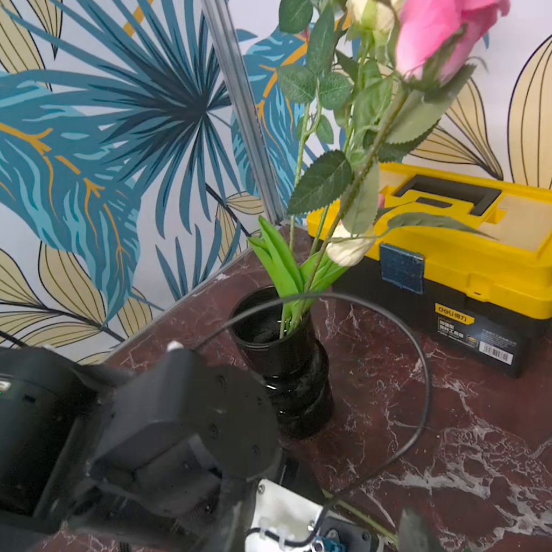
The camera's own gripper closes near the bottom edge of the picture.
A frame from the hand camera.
1. how much left or right till im lined up with the white barcode sticker
Give it in centimetres. No need to be exact.
22 cm right
2. If I wanted my jaws lined up with the toolbox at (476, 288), how far would I slide sideways? Give it in centimetres. No need to be exact.
18 cm right
3. How much do the fingers need to go left or right to get in line with the black vase? Give it in centimetres. No need to be exact.
3 cm left
4. Along the line the hand is pointing, how far ahead of the fingertips does the black vase lie? Give it in centimetres. No need to be exact.
27 cm
5. If the hand keeps moving straight where it points, how far until the fingertips are level with the white barcode sticker? Give it in centimetres. No need to be exact.
35 cm
